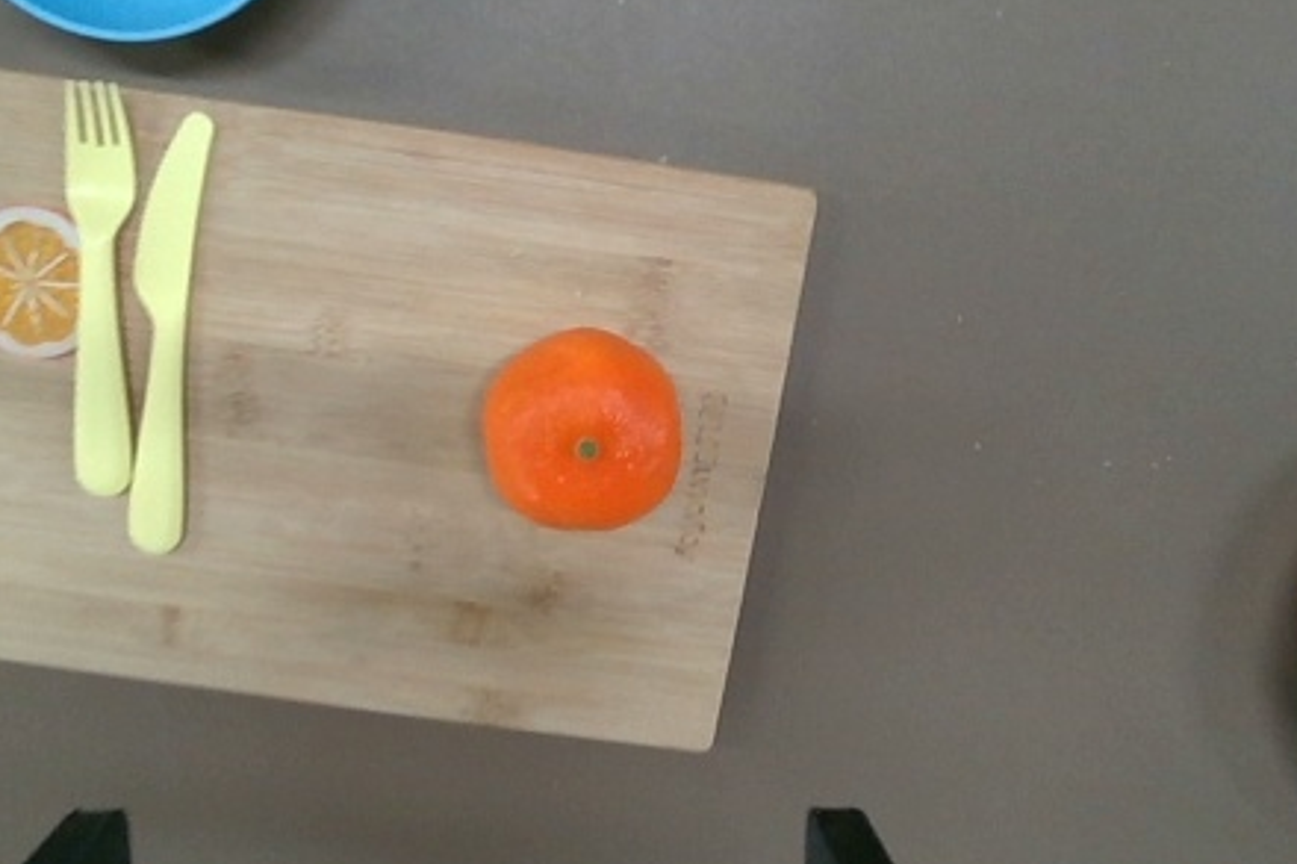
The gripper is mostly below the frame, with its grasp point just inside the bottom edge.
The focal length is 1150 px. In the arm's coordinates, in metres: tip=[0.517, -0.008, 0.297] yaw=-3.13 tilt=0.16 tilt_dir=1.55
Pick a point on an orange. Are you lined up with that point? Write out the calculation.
Orange: at (582, 426)
Going straight down, the gripper lands at: (516, 411)
Gap right in the picture ≈ 0.023 m
Gap up in the picture ≈ -0.003 m
Picture right, in the arm's axes = (cos(yaw), sin(yaw)) = (cos(-3.13), sin(-3.13)) = (-1.000, -0.012)
Picture up, in the arm's axes = (-sin(yaw), cos(yaw)) = (0.012, -1.000)
Move = gap right · picture right + gap up · picture up = 0.023 · (-1.000, -0.012) + (-0.003) · (0.012, -1.000) = (-0.023, 0.003) m
Target = tip + move = (0.517, -0.008) + (-0.023, 0.003) = (0.494, -0.005) m
Length of the move = √((-0.023)² + 0.003²) = 0.023 m
Lined up (within 0.02 m)? 0.023 ≥ 0.02, so no
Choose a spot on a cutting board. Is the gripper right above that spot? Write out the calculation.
Cutting board: at (352, 567)
Going straight down, the gripper lands at: (516, 411)
Gap right in the picture ≈ -0.070 m
Gap up in the picture ≈ -0.077 m
Picture right, in the arm's axes = (cos(yaw), sin(yaw)) = (cos(-3.13), sin(-3.13)) = (-1.000, -0.012)
Picture up, in the arm's axes = (-sin(yaw), cos(yaw)) = (0.012, -1.000)
Move = gap right · picture right + gap up · picture up = -0.070 · (-1.000, -0.012) + (-0.077) · (0.012, -1.000) = (0.069, 0.078) m
Target = tip + move = (0.517, -0.008) + (0.069, 0.078) = (0.586, 0.070) m
Length of the move = √(0.069² + 0.078²) = 0.104 m
Lined up (within 0.02 m)? 0.104 ≥ 0.02, so no
